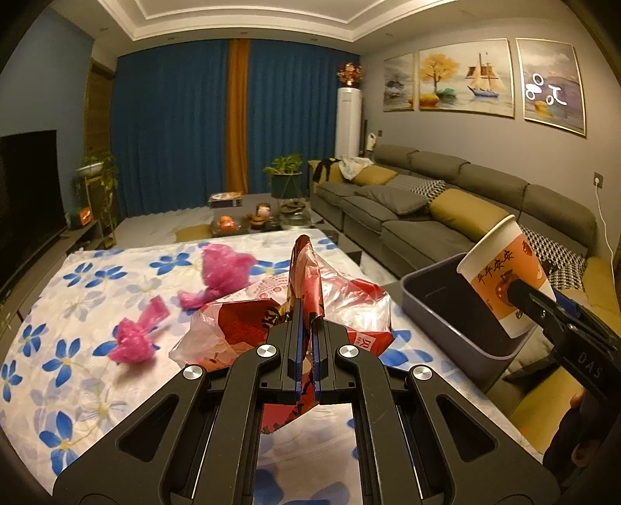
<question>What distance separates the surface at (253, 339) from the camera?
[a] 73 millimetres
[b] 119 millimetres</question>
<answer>[b] 119 millimetres</answer>
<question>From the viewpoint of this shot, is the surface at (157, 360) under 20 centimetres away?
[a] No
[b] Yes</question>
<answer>[a] No</answer>
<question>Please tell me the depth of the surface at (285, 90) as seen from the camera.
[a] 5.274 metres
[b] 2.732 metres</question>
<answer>[b] 2.732 metres</answer>
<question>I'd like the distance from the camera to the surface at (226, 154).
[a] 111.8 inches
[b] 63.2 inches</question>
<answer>[a] 111.8 inches</answer>
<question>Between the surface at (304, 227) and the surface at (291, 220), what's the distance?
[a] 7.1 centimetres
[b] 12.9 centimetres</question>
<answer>[a] 7.1 centimetres</answer>
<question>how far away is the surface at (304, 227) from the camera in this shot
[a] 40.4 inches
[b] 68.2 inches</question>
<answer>[a] 40.4 inches</answer>
